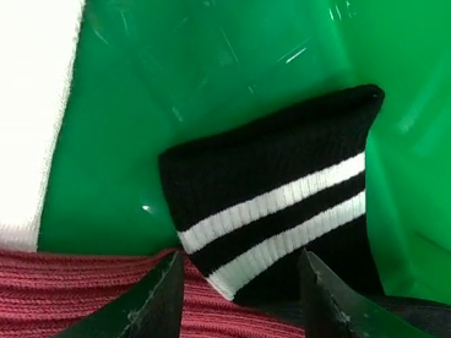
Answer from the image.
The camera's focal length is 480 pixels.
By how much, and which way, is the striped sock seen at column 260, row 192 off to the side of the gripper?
Right: 0.7 cm

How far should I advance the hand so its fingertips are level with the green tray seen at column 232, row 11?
~3.9 cm

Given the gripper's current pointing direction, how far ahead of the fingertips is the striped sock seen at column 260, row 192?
~1.7 cm

